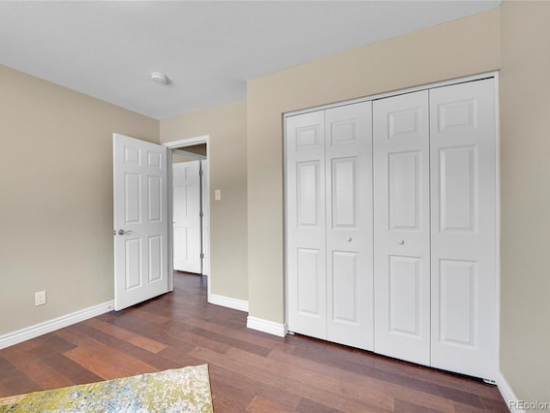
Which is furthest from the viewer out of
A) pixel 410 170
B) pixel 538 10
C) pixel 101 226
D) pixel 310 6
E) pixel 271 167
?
pixel 101 226

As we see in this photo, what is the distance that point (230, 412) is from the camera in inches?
54.7

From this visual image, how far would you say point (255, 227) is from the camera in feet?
7.73

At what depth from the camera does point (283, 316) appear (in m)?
2.24

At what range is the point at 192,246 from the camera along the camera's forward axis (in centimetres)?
431

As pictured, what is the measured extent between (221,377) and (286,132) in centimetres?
200

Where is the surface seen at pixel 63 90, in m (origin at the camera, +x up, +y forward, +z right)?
(1.17, 2.37, -2.15)

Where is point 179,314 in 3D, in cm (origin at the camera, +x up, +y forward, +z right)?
(-119, 264, -106)

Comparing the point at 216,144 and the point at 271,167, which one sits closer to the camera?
the point at 271,167

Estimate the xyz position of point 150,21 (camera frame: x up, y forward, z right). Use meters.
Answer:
(1.21, 1.57, -0.82)

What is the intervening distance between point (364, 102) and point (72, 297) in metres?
3.32

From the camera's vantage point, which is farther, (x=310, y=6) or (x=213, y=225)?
(x=213, y=225)

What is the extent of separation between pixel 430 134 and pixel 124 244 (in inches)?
122

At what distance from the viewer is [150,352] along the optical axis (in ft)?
6.39

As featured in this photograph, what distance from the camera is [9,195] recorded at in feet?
6.55

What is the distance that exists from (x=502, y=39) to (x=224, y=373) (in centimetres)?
280

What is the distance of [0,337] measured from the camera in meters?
1.92

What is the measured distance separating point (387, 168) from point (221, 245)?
2.00 meters

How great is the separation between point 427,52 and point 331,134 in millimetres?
801

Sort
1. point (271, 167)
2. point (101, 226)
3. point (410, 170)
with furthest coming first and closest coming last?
point (101, 226) → point (271, 167) → point (410, 170)

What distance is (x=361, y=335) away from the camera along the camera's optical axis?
1996 millimetres

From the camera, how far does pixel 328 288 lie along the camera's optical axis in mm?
2112

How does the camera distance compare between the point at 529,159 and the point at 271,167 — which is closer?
the point at 529,159
